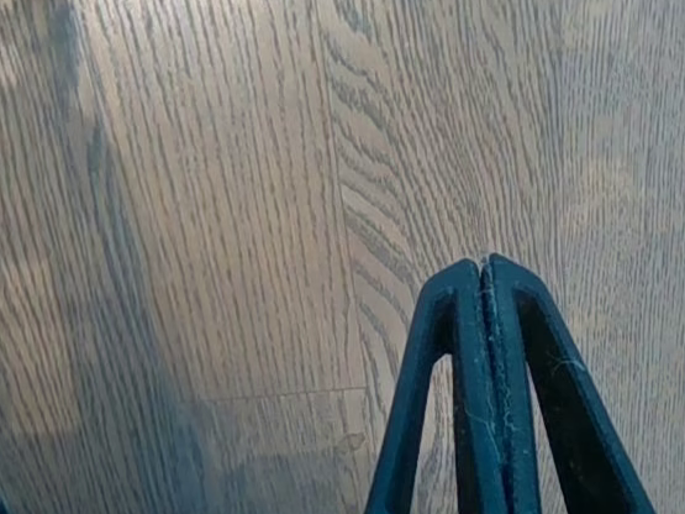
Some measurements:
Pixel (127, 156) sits 463mm from the camera.
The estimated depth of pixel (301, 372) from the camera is 497mm.
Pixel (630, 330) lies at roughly 463mm from the camera.
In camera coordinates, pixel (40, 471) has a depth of 541mm.
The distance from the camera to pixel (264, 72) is 441mm.
